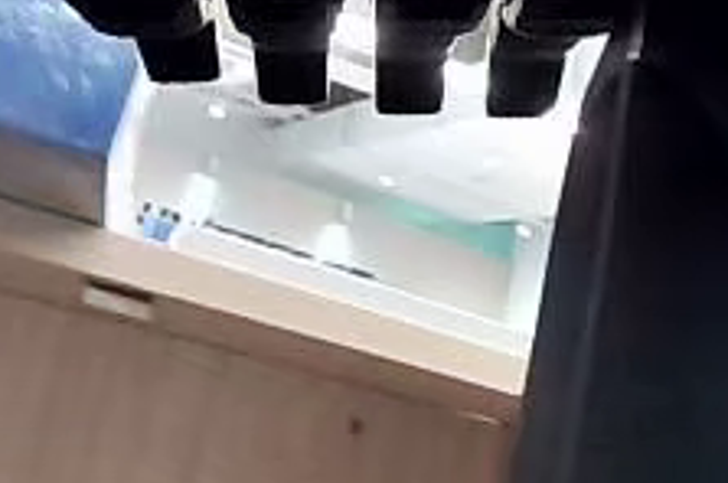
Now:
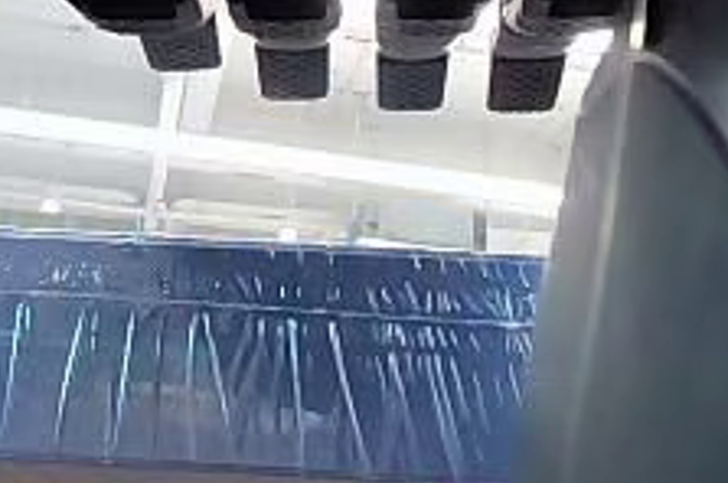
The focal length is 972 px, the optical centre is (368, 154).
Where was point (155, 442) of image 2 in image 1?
out of view
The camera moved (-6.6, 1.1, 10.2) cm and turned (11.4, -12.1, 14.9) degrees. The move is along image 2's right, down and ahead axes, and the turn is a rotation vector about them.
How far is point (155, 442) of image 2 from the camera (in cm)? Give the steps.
Same point in image 1: out of view, so can't triangulate
Estimated depth ≈ 14.2 cm
